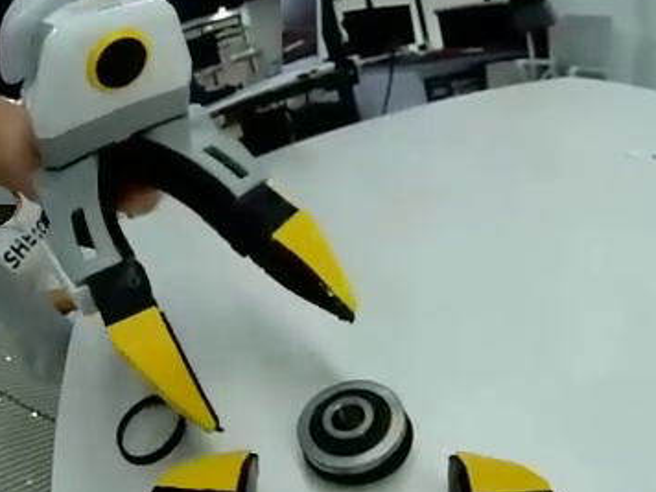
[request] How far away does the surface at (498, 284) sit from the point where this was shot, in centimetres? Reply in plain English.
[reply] The estimated depth of the surface at (498, 284) from the camera is 20.9 centimetres.
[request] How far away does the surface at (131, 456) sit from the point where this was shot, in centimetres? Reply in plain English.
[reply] The estimated depth of the surface at (131, 456) from the camera is 15.6 centimetres.
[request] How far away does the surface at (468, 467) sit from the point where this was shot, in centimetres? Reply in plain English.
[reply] The estimated depth of the surface at (468, 467) from the camera is 8.4 centimetres.
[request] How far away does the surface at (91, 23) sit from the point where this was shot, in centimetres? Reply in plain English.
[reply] The estimated depth of the surface at (91, 23) from the camera is 10.9 centimetres.
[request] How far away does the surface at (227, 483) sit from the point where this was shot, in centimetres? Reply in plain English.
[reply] The estimated depth of the surface at (227, 483) from the camera is 8.4 centimetres.
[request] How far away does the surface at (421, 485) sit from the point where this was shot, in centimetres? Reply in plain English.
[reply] The estimated depth of the surface at (421, 485) from the camera is 12.0 centimetres.
